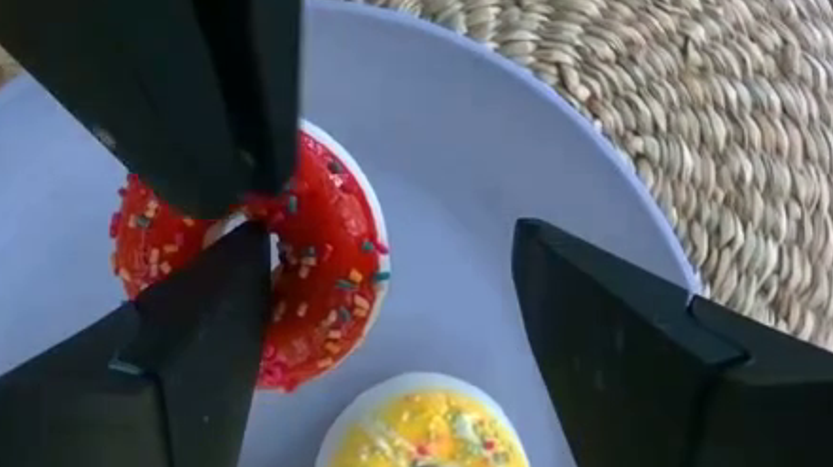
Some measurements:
* **jaw tip to the red sprinkled donut at (320,275) distance:** 1.8 cm
